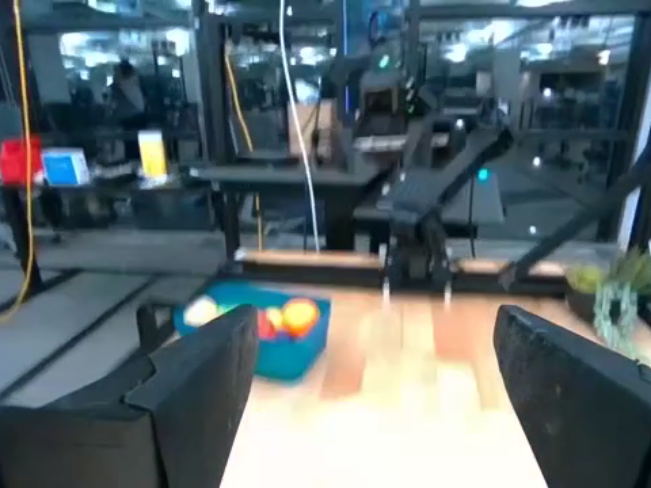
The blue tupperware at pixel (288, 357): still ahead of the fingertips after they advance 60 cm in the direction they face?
No
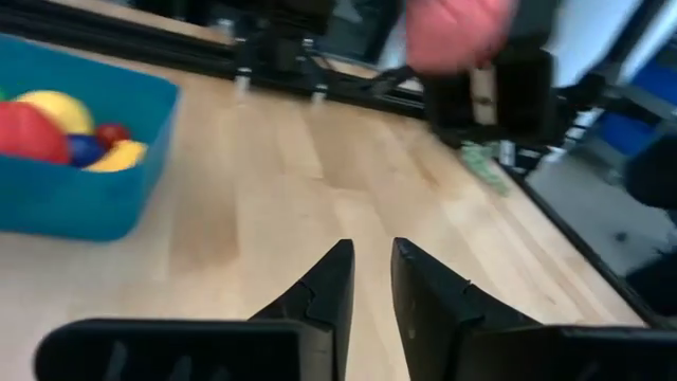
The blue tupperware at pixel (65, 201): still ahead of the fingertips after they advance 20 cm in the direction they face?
No
